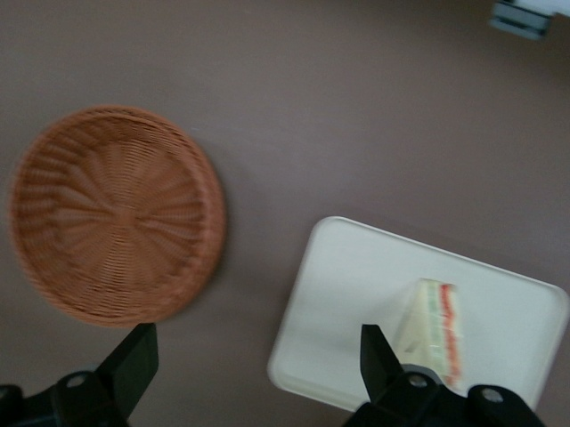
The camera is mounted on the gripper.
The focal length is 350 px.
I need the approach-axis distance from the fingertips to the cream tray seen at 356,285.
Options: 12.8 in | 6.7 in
12.8 in
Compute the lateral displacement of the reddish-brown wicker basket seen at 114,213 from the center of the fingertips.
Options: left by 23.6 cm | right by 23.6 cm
left by 23.6 cm
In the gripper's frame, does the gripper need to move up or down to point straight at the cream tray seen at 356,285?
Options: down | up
down
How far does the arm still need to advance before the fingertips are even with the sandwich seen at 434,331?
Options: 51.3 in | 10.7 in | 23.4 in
10.7 in
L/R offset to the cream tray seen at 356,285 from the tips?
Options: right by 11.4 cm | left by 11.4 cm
right by 11.4 cm
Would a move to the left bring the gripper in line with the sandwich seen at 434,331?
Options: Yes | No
No
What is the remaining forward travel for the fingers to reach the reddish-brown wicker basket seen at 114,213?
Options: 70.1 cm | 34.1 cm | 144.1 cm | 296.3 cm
34.1 cm
